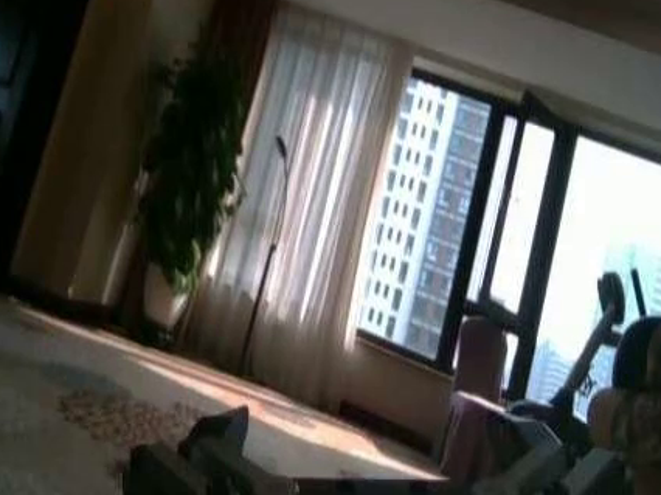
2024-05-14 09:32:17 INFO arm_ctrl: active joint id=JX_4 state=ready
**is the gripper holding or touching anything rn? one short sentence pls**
The gripper doesn't appear to be holding or touching anything.

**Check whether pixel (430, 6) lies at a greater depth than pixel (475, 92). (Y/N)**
N

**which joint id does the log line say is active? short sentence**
The active joint id is JX_4.

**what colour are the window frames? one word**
Black

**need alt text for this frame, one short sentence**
Tilted view of a sunlit room with a tall potted plant, sheer curtains and a window facing high-rise buildings.

